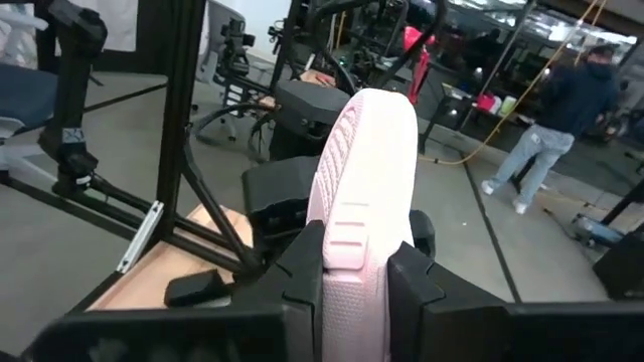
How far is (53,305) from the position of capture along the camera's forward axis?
1337 millimetres

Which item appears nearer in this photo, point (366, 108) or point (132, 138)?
point (366, 108)

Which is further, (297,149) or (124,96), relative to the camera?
(124,96)

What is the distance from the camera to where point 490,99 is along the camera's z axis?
3.99 metres

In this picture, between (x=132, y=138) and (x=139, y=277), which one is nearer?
(x=139, y=277)

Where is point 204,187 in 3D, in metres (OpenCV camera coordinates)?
(-0.233, 0.019, 0.660)

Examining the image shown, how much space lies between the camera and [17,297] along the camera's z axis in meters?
1.31

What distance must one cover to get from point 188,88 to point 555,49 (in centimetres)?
501.3

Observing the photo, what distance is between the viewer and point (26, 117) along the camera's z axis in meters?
1.47

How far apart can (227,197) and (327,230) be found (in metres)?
2.27

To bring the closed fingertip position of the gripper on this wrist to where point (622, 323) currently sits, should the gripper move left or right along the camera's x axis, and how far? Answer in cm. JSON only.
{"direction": "right", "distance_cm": 2.3}

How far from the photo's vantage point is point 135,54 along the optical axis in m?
3.23

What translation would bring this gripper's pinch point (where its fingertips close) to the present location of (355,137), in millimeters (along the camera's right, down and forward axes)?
(0, -31, -7)

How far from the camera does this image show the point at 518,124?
4.18 meters

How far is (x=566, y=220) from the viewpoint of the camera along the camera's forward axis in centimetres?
389.9

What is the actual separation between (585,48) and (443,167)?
2.30 meters

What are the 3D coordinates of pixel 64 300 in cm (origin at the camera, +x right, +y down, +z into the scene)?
(-107.8, 51.7, 136.6)

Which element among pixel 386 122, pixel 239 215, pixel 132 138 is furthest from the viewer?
pixel 132 138

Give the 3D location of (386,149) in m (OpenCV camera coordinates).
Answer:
(0.020, -0.009, 0.098)

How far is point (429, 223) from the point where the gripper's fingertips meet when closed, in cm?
13.2

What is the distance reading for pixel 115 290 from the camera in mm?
587

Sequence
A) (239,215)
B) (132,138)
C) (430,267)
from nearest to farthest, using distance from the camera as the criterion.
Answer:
(430,267)
(239,215)
(132,138)

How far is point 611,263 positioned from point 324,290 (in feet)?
13.03

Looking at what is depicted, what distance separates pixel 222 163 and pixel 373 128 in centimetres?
260.8

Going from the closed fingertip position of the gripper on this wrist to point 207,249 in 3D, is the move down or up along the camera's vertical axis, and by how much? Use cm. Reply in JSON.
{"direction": "down", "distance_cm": 14.1}

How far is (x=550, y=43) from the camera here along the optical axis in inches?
161.73

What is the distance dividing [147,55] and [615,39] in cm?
543.8
